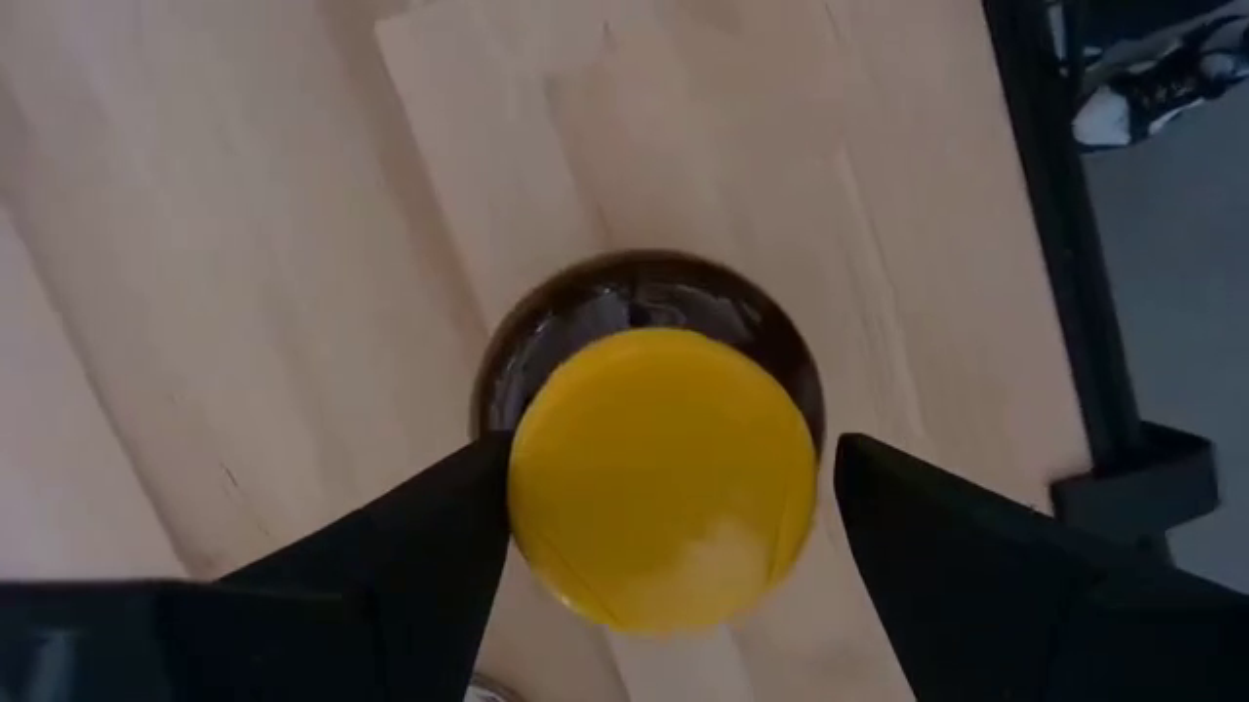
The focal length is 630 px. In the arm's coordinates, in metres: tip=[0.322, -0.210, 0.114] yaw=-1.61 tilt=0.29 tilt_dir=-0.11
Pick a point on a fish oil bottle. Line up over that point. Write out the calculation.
Fish oil bottle: pixel (660, 474)
Where the gripper would land: (686, 467)
Gap right in the picture ≈ -0.006 m
Gap up in the picture ≈ 0.003 m
Picture right, in the arm's axes = (cos(yaw), sin(yaw)) = (cos(-1.61), sin(-1.61)) = (-0.039, -0.999)
Picture up, in the arm's axes = (-sin(yaw), cos(yaw)) = (0.999, -0.039)
Move = gap right * picture right + gap up * picture up = -0.006 * (-0.039, -0.999) + 0.003 * (0.999, -0.039) = (0.003, 0.006) m
Goal = tip + move = (0.322, -0.210) + (0.003, 0.006) = (0.325, -0.204) m
Length of the move = sqrt(0.003^2 + 0.006^2) = 0.007 m
Lined up before the move (within 0.02 m)? 0.007 < 0.02, so yes
